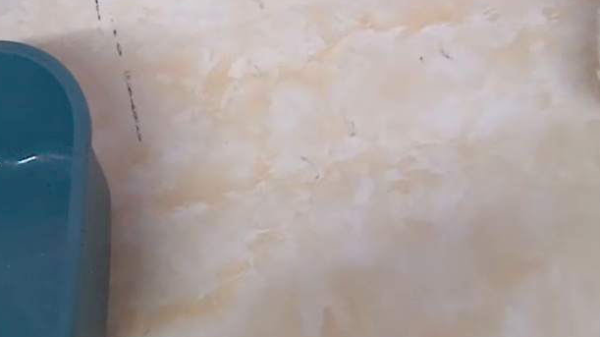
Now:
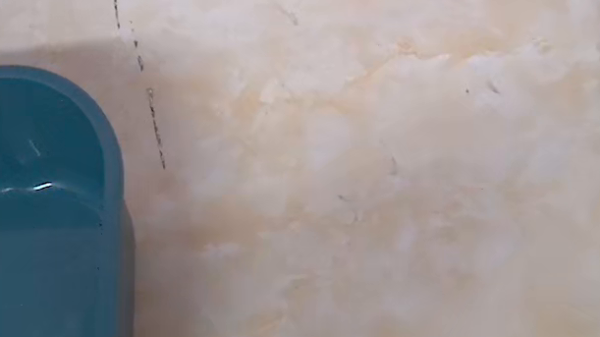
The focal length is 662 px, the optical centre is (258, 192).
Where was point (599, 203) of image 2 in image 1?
[545, 152]
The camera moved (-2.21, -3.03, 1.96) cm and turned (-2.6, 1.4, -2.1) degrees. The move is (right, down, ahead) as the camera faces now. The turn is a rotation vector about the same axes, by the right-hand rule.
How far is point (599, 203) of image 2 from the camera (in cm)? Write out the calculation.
Same point in image 1: (545, 152)
Lens distortion: small
Without the rotation = (545, 152) rotated by (2.6, -1.4, 2.1) degrees = (529, 133)
Shift in x = 529 − 599 = -70 px
Pixels from centre = 529 − 258 = 271 px
Depth = (focal length × move right − pixels from centre × move ahead) / shift = (662 × (-2.21) − 271 × 1.96) / (-70) = (-1463.02 − 531.16) / (-70) = -1994.18 / (-70) = 28.5 cm
